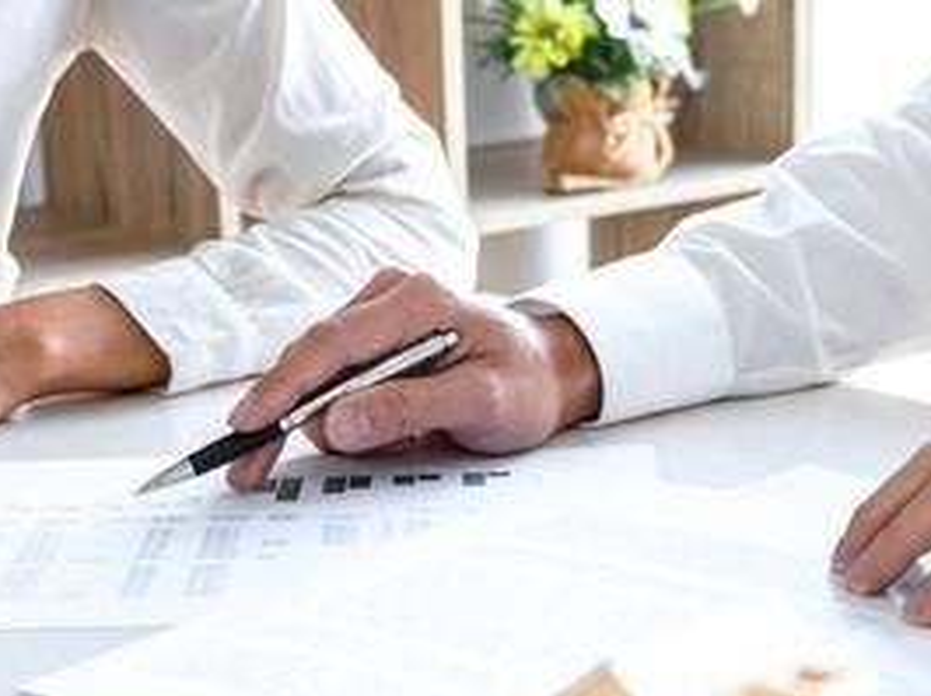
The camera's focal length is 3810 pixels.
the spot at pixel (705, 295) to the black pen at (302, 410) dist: 0.17 meters
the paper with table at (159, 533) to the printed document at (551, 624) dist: 0.18 meters
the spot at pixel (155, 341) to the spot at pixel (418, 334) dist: 0.16 meters
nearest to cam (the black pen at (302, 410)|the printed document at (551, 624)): the printed document
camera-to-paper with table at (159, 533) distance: 1.20 meters
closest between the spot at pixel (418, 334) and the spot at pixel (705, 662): the spot at pixel (705, 662)
